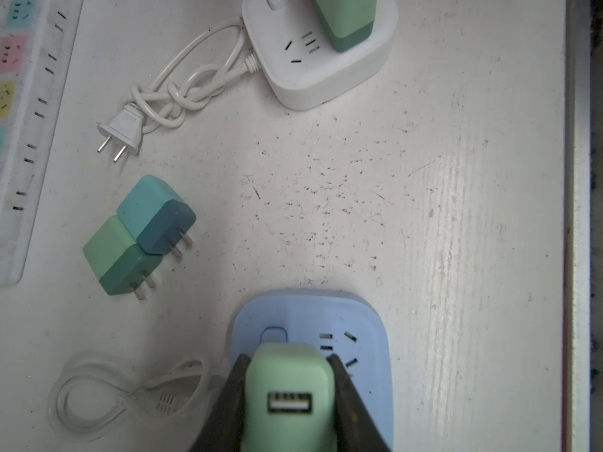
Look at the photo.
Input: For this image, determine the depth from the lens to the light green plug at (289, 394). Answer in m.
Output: 0.073 m
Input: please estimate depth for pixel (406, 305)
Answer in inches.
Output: 7.0 in
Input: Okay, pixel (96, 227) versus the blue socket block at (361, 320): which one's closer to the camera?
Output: the blue socket block at (361, 320)
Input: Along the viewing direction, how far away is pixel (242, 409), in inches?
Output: 3.1 in
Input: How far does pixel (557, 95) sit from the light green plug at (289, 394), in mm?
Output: 242 mm
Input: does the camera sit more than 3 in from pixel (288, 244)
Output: yes
